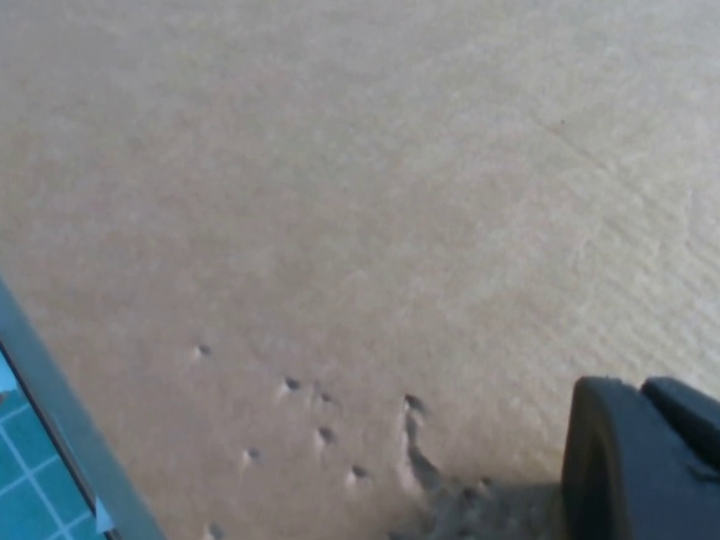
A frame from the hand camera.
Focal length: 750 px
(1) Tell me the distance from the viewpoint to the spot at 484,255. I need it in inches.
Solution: Its depth is about 6.0 in.
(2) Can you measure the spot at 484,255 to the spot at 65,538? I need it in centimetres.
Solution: Roughly 32.8 cm in a straight line.
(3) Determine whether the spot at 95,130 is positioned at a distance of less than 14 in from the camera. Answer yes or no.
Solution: yes
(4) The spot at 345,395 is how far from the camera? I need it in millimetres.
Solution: Close to 132 mm.
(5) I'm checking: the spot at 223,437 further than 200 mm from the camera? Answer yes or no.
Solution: no
